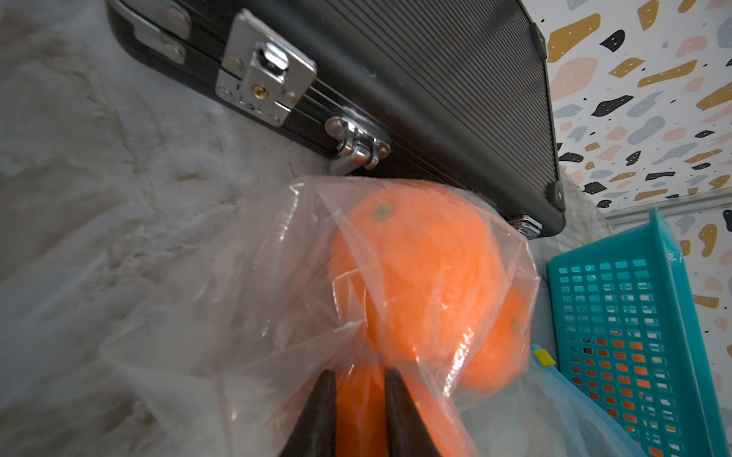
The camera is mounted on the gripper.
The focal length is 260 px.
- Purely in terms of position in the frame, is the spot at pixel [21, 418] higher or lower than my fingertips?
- In the frame, the spot at pixel [21, 418] appears lower than the fingertips.
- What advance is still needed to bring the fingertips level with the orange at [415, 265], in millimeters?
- That'd be 13 mm.
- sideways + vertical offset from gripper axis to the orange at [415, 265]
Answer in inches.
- You'd move 0.7 in to the right and 1.6 in up.
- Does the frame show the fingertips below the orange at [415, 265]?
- Yes.
